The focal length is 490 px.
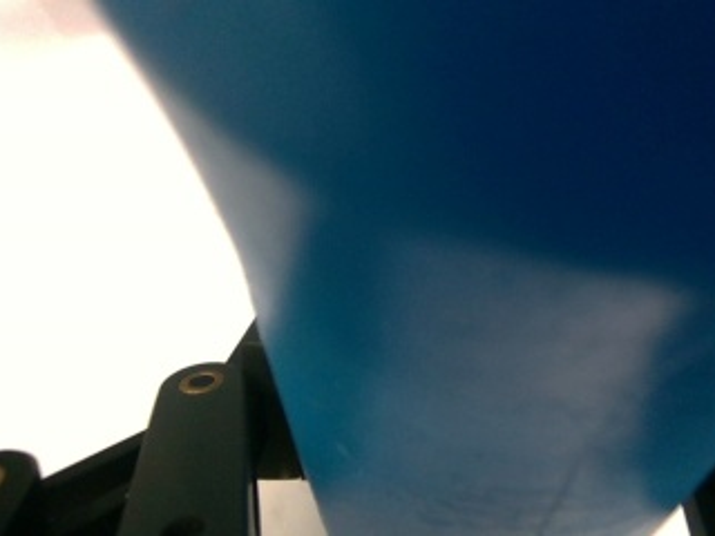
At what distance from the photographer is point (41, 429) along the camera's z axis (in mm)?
177

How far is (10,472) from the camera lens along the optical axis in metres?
0.066

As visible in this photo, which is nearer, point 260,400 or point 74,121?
point 260,400

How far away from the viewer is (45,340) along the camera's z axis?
0.200m

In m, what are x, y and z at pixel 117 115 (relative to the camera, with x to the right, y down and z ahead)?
(-0.138, -0.088, 0.291)

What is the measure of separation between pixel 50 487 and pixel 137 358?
13.0 cm

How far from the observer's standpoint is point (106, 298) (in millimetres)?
210

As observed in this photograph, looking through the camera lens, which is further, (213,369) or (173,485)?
(213,369)

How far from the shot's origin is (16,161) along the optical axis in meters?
0.271

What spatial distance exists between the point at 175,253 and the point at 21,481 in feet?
0.546

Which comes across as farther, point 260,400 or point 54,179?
point 54,179

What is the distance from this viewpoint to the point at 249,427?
7.0 cm

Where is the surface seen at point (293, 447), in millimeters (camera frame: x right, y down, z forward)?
(-11, 30, 83)

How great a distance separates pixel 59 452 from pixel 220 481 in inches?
5.71

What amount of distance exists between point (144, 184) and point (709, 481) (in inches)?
10.03

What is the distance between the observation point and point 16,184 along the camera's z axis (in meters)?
0.260

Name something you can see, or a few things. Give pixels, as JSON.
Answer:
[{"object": "blurred blue mass", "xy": [550, 278]}]

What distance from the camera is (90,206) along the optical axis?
0.246 metres
